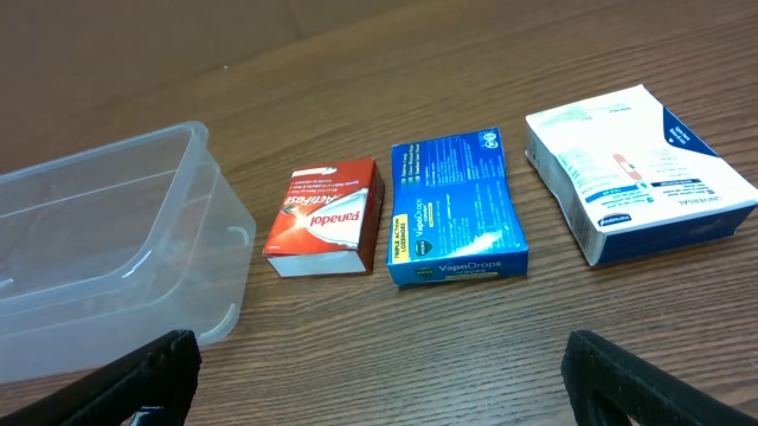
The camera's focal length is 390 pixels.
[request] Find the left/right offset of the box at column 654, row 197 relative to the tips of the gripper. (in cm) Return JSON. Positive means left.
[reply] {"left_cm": -14.7}
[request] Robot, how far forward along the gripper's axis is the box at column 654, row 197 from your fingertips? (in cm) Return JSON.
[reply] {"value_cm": 11.6}
